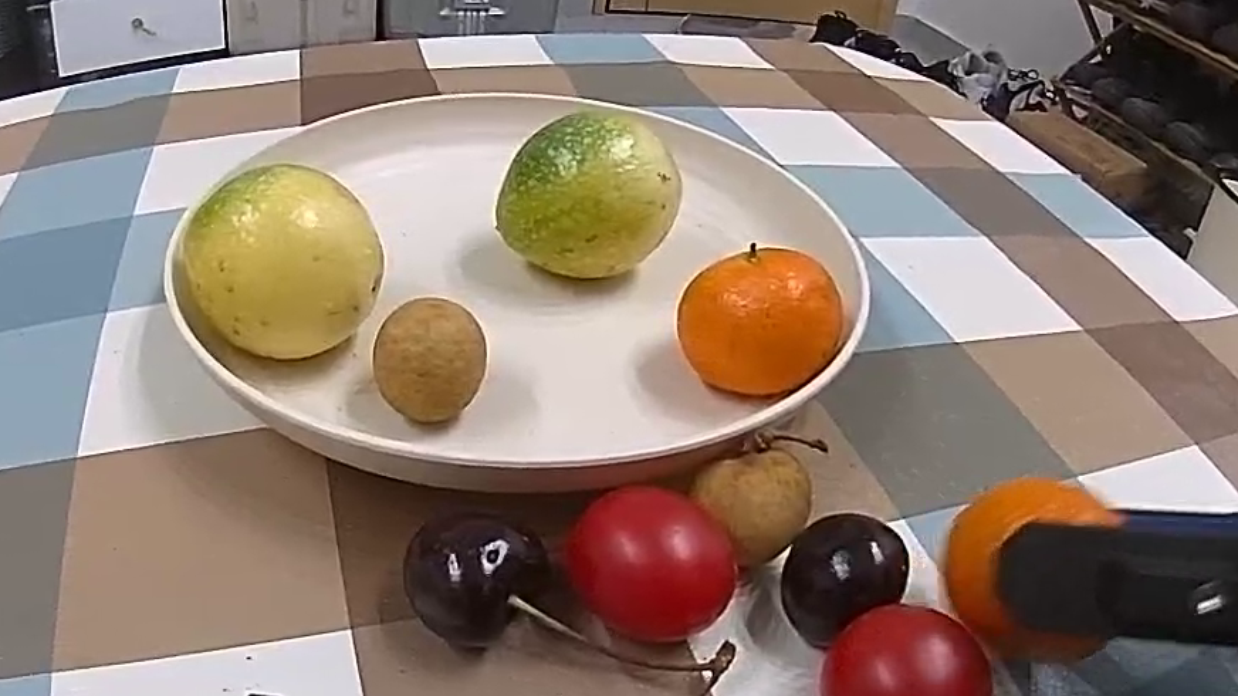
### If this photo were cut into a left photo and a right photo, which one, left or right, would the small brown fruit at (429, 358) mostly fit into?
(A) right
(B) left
B

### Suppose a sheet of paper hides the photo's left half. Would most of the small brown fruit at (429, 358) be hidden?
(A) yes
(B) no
A

